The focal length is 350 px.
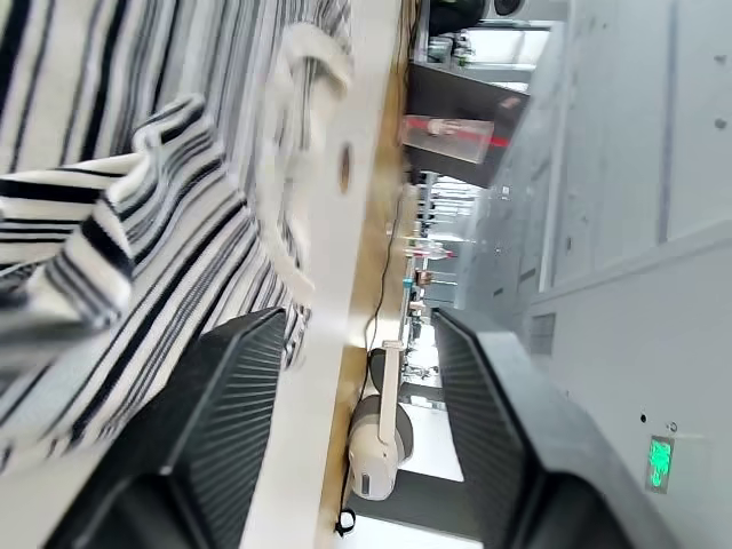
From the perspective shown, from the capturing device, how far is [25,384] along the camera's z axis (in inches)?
3.17

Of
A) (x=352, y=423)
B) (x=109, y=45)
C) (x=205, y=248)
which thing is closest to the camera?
(x=109, y=45)

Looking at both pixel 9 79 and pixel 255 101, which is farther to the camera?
pixel 255 101

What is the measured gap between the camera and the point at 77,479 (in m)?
0.104

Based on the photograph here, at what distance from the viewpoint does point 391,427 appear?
537 millimetres

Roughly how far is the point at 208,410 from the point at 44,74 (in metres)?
0.086

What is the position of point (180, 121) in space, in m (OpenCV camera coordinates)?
(-0.058, -0.056, 0.111)

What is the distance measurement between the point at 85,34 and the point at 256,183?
77 mm

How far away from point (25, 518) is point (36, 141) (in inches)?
3.80

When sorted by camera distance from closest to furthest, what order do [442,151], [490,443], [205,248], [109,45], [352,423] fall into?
[490,443]
[109,45]
[205,248]
[352,423]
[442,151]

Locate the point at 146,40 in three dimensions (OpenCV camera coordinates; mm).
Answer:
(-61, -73, 98)

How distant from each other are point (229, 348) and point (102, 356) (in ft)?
0.169

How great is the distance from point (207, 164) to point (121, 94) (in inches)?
1.29

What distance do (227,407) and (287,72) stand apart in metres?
0.165

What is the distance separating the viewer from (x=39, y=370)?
0.083 metres

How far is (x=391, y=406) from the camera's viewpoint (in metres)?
0.559

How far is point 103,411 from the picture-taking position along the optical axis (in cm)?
10.4

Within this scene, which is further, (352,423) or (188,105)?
(352,423)

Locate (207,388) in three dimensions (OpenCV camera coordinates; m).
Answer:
(-0.029, 0.017, 0.065)

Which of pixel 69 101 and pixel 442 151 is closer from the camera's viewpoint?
pixel 69 101

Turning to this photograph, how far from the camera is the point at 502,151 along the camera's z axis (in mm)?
735

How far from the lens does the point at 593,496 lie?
48mm

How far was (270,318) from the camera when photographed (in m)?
0.096
